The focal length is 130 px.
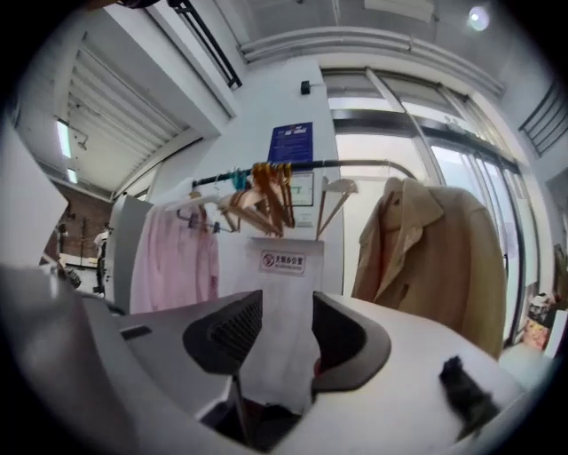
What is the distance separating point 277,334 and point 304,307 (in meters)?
0.229

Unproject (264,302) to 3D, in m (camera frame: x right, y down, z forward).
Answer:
(-0.107, 0.421, 0.676)

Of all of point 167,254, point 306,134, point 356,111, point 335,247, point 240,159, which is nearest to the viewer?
point 167,254

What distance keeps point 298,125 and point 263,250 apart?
92.0 cm

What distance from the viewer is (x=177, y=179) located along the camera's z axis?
125.0cm

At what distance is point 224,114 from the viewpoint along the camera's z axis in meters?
1.172

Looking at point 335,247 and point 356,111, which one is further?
point 356,111

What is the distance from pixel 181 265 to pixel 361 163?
67.3cm

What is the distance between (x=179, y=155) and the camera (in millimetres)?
1398

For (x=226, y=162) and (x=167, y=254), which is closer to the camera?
(x=167, y=254)

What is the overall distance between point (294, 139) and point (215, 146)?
2.788 ft

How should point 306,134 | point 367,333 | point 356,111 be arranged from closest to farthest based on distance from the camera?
point 367,333
point 306,134
point 356,111

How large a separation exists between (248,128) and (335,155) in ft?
2.745

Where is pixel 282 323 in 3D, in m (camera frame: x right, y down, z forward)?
(-0.009, 0.518, 0.618)

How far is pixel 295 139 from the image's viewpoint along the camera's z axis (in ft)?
2.714

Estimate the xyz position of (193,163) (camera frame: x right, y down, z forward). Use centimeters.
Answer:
(-99.2, -68.4, 121.4)

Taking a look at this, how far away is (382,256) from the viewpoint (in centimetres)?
35.9

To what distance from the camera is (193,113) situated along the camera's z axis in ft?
2.936

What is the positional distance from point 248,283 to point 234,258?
17.5 cm

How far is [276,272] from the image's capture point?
69.6 cm

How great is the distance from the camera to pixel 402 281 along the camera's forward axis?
0.690ft

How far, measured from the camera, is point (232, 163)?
3.185ft
